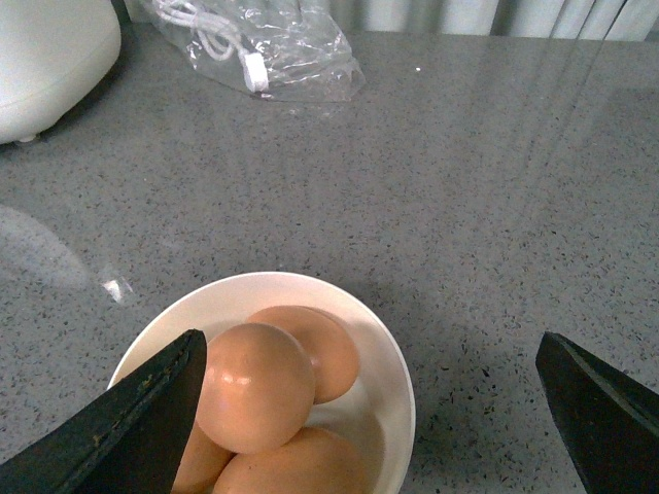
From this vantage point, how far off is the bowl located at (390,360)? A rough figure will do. approximately 0.17m
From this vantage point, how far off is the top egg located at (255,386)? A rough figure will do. approximately 0.13m
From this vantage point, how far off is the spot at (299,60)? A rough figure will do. approximately 0.36m
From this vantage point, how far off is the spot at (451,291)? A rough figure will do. approximately 0.24m
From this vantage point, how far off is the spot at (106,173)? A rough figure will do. approximately 0.30m
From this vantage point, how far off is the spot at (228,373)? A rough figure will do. approximately 0.13m
